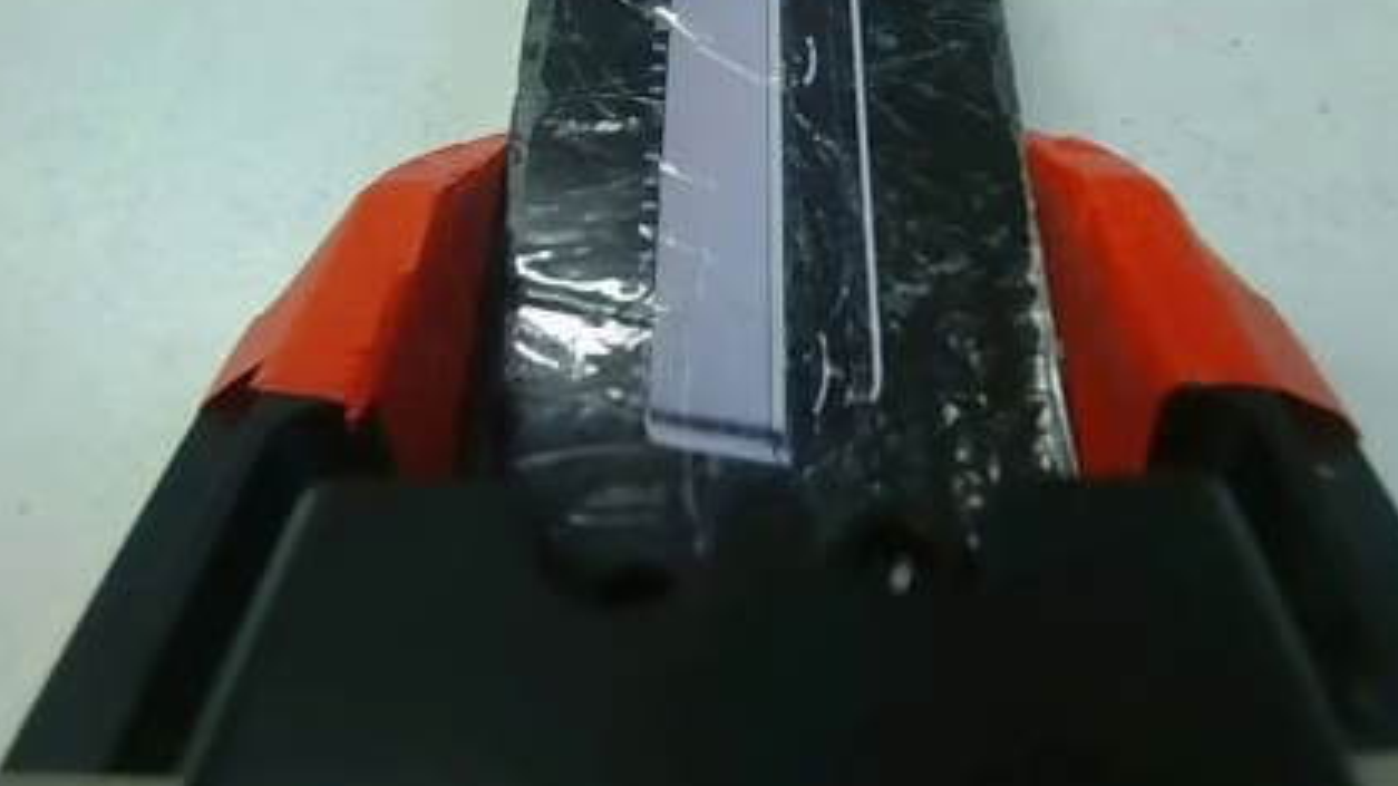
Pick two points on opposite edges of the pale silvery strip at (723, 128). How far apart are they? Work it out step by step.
True span ≈ 1.4 cm
Edge pixels: (663, 130), (780, 128)
Span in pixels = sqrt((780 - 663)^2 + (130 - 128)^2) = 117 px
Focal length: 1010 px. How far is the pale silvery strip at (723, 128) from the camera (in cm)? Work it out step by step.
Depth = focal length * true span / span in pixels = 1010 * 1.4 / 117 = 12.1 cm
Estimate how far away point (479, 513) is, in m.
0.058
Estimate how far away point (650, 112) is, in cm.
11.8
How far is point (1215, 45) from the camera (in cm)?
15.7
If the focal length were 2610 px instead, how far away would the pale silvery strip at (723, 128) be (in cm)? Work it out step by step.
Depth = focal length * true span / span in pixels = 2610 * 1.4 / 117 = 31.2 cm
